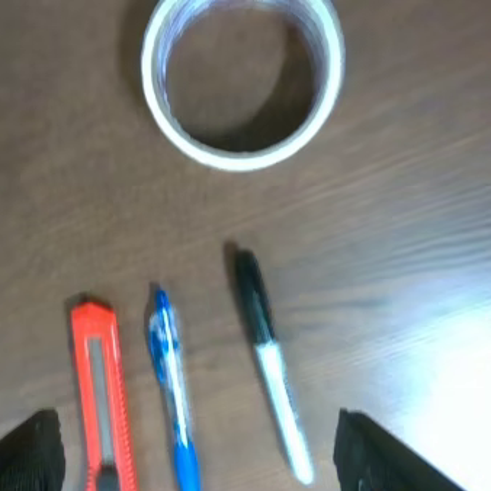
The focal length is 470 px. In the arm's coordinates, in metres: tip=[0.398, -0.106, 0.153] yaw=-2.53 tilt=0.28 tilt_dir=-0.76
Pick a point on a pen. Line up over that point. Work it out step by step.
Pen: at (250, 283)
Spot straight below the gripper: (220, 278)
Offset right in the image ≈ 0.016 m
Offset up in the image ≈ -0.001 m
Image right, in the arm's axes = (cos(yaw), sin(yaw)) = (cos(-2.53), sin(-2.53)) = (-0.819, -0.574)
Image up, in the arm's axes = (-sin(yaw), cos(yaw)) = (0.574, -0.819)
Move = offset right * image right + offset up * image up = 0.016 * (-0.819, -0.574) + (-0.001) * (0.574, -0.819) = (-0.014, -0.008) m
Target = tip + move = (0.398, -0.106) + (-0.014, -0.008) = (0.384, -0.114) m
Length of the move = sqrt((-0.014)^2 + (-0.008)^2) = 0.016 m
Lined up before moving (within 0.02 m)? 0.016 < 0.02, so yes
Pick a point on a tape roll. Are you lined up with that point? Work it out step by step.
Tape roll: at (320, 38)
Spot straight below the gripper: (220, 278)
Offset right in the image ≈ 0.045 m
Offset up in the image ≈ 0.118 m
Image right, in the arm's axes = (cos(yaw), sin(yaw)) = (cos(-2.53), sin(-2.53)) = (-0.819, -0.574)
Image up, in the arm's axes = (-sin(yaw), cos(yaw)) = (0.574, -0.819)
Move = offset right * image right + offset up * image up = 0.045 * (-0.819, -0.574) + 0.118 * (0.574, -0.819) = (0.031, -0.122) m
Target = tip + move = (0.398, -0.106) + (0.031, -0.122) = (0.429, -0.228) m
Length of the move = sqrt(0.031^2 + (-0.122)^2) = 0.126 m
Lined up (within 0.02 m)? 0.126 >= 0.02, so no
